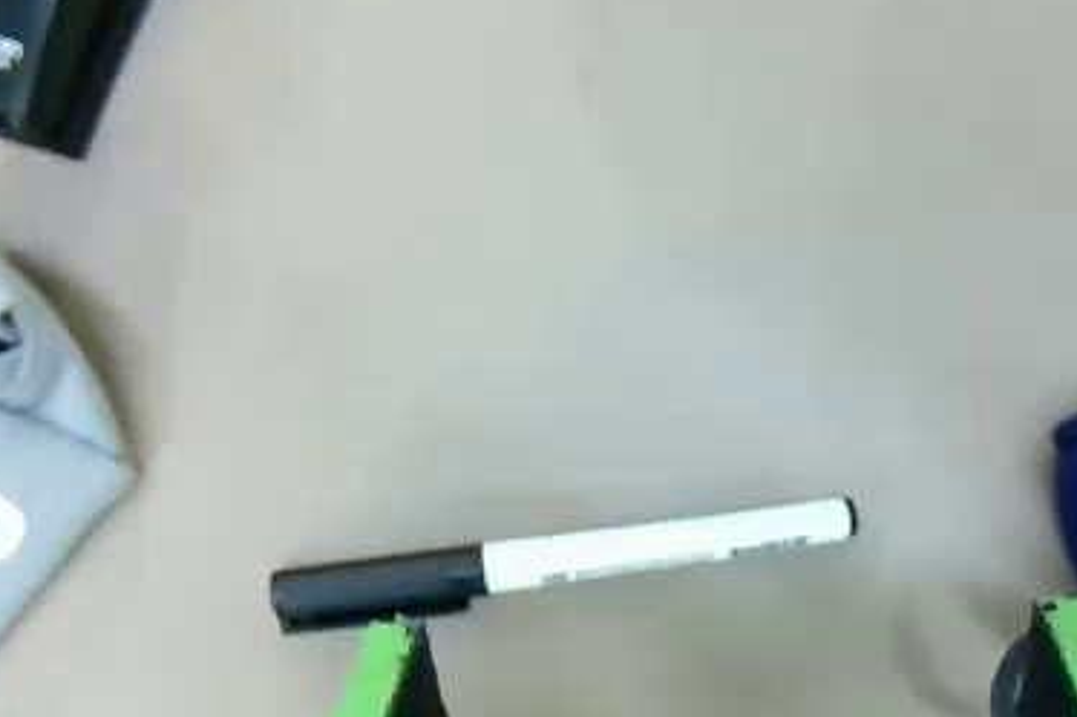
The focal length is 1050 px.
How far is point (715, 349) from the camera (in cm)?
25.3
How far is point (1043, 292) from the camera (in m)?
0.264
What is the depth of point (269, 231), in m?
0.243
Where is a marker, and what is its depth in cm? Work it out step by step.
Position in the image: (410, 583)
Edges: (272, 603), (854, 526)
Size in the image = √((854 - 272)² + (603 - 526)²) = 587 px
Real size ≈ 13.7 cm
Depth = focal length × real size / size in the image = 1050 × 13.7 / 587 = 24.5 cm
